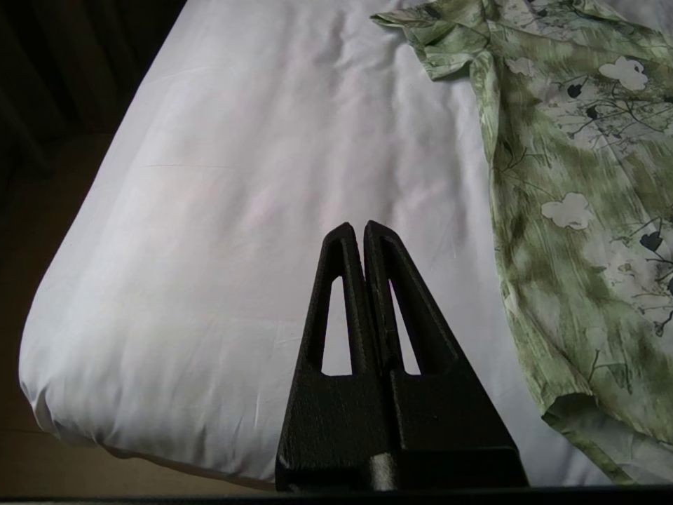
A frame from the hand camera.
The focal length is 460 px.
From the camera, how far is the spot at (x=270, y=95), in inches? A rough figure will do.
19 in
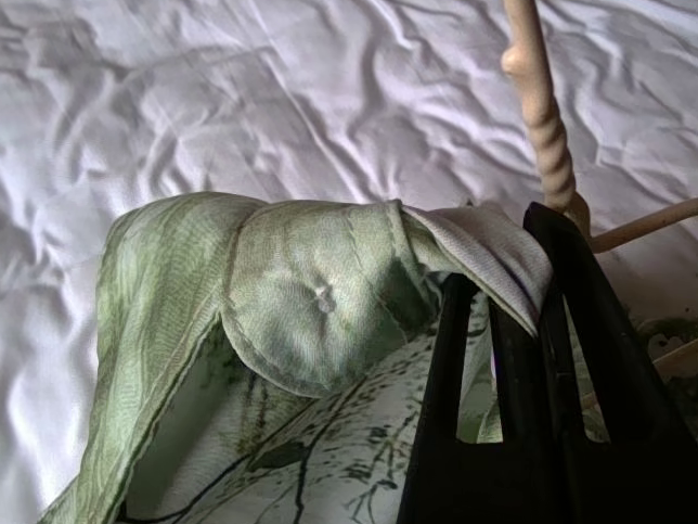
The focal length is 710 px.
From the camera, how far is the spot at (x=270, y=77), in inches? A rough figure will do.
25 in
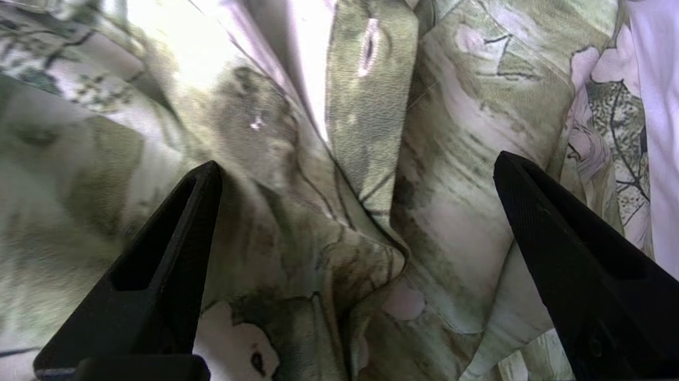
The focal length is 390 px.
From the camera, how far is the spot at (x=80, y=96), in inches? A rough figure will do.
4 in
